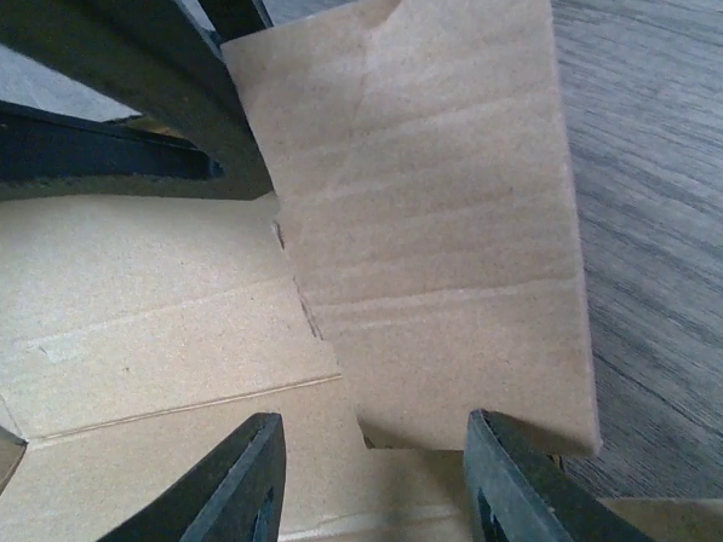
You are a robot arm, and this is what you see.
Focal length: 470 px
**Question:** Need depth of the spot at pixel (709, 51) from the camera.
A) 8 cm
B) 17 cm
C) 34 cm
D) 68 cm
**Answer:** B

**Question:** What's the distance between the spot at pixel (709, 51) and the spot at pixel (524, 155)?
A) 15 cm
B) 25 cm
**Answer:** A

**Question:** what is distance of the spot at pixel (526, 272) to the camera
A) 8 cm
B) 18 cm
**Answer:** A

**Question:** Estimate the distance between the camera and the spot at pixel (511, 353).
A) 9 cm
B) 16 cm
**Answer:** A

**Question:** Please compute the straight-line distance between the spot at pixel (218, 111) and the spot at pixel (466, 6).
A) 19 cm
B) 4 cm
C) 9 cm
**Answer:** B

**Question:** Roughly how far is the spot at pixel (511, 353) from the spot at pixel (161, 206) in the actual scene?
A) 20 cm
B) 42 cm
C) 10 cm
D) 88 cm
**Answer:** C

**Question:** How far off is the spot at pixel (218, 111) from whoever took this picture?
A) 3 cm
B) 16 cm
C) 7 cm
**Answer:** C

